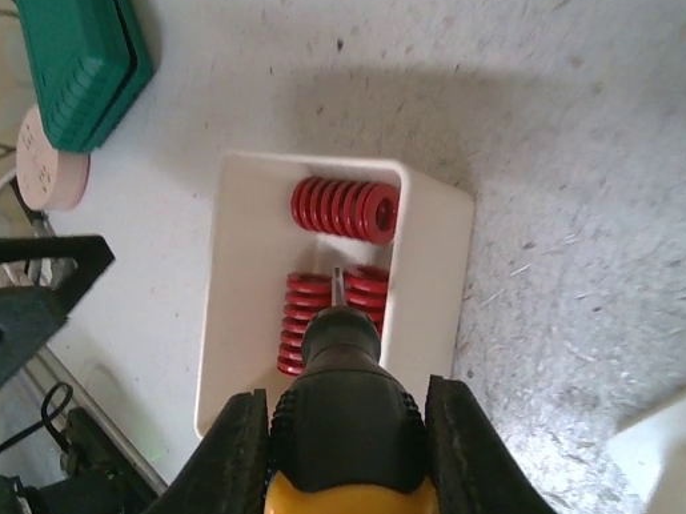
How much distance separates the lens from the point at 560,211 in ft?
0.705

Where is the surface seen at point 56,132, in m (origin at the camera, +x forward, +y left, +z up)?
(0.423, 0.240, 0.104)

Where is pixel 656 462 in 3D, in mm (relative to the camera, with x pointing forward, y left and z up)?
(190, -113, -74)

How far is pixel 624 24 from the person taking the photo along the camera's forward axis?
19.7cm

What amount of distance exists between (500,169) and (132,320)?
1.105 feet

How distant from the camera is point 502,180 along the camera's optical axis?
23.0 cm

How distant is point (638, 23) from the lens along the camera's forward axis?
0.193m

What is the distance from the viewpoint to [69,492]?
40.1cm

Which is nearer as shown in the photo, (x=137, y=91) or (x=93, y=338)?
(x=137, y=91)

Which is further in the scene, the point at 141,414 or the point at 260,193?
the point at 141,414

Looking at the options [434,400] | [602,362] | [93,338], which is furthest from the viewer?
[93,338]

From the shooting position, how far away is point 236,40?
13.47 inches

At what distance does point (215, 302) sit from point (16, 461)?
18.62 inches

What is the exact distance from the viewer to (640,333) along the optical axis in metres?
0.199

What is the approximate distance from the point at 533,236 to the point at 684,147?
0.064 metres

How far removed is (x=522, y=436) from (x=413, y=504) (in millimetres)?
174

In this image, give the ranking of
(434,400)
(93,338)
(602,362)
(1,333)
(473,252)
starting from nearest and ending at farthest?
(434,400) < (1,333) < (602,362) < (473,252) < (93,338)

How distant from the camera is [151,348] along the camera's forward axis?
42.0 centimetres

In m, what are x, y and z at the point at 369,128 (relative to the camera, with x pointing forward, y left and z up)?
(0.274, -0.014, 0.069)

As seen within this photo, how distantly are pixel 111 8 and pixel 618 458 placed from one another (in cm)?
43.9

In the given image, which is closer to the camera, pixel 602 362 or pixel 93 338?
pixel 602 362

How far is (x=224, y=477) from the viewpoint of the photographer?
6.5cm

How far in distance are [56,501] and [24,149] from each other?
327 mm
